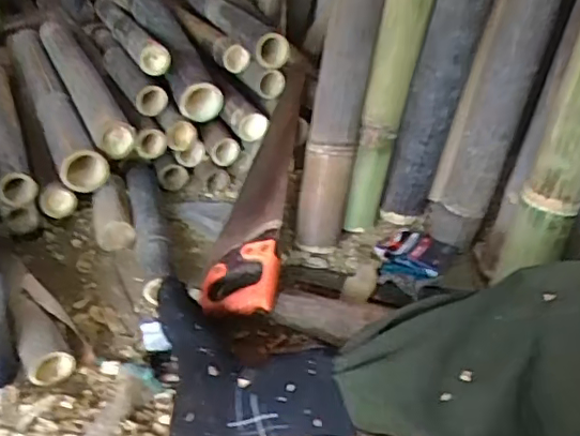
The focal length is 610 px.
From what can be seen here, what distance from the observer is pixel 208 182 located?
1089 millimetres

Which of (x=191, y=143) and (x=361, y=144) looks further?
(x=191, y=143)

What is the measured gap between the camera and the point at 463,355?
1.798 ft

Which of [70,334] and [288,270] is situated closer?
[70,334]

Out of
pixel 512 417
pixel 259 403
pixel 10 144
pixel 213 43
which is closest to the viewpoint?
pixel 512 417

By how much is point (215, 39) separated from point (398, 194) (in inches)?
19.34

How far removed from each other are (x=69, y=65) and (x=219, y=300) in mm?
610

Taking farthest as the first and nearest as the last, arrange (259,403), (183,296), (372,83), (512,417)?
1. (372,83)
2. (183,296)
3. (259,403)
4. (512,417)

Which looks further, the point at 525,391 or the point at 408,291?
the point at 408,291

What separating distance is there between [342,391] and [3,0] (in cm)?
184.5

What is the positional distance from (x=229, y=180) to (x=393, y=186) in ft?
1.004

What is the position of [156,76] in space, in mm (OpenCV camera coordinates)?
(-225, -239, 1022)

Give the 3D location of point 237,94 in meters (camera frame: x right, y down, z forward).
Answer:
(-0.092, -0.212, 1.049)

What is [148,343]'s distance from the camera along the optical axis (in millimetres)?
808

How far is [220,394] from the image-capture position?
0.651 m

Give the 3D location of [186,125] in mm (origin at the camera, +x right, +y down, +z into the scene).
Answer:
(-171, -152, 1003)

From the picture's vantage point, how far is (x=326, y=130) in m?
0.875

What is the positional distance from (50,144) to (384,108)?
0.536m

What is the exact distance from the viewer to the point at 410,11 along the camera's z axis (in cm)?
82.1

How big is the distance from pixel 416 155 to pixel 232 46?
36.3 centimetres

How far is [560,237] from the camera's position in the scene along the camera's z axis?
2.419 feet

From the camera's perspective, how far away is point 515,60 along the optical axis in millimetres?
788

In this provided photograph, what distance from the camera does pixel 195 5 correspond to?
1322 mm
